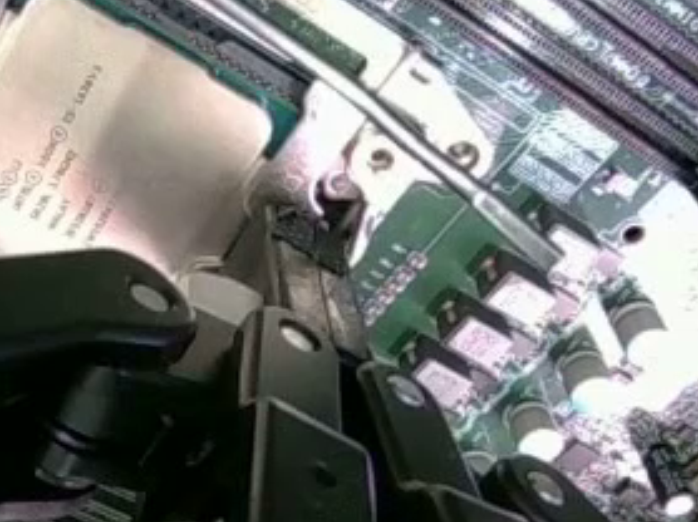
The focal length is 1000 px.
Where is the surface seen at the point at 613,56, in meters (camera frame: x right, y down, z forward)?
(0.036, -0.028, 0.147)

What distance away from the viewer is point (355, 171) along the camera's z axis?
0.492 feet

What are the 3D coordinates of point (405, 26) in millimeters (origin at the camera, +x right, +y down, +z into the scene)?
(7, -32, 142)

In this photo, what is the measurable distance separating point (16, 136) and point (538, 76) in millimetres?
75

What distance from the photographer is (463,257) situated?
0.165 meters

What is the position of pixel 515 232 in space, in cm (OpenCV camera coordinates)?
(2.6, -0.4, 16.2)

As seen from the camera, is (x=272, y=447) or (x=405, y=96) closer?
(x=272, y=447)

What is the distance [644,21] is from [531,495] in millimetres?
68

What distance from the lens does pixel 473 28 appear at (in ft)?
0.469

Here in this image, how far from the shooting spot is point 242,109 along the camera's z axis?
0.456ft

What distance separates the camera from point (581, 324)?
6.87 inches

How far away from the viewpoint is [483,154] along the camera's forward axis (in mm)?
154

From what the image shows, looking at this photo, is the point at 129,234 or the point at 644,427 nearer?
the point at 129,234

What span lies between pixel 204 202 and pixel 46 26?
34 millimetres

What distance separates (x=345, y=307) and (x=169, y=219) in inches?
1.20

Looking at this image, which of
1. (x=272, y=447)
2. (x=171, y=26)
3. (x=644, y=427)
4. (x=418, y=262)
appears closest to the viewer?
(x=272, y=447)

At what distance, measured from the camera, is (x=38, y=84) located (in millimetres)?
135

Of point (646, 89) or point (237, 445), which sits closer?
point (237, 445)

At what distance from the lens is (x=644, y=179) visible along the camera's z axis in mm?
160

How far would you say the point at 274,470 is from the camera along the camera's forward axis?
0.088m

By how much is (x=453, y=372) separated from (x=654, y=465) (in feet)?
0.153

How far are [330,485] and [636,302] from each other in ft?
0.316

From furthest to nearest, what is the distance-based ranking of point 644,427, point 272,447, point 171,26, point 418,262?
point 644,427 → point 418,262 → point 171,26 → point 272,447
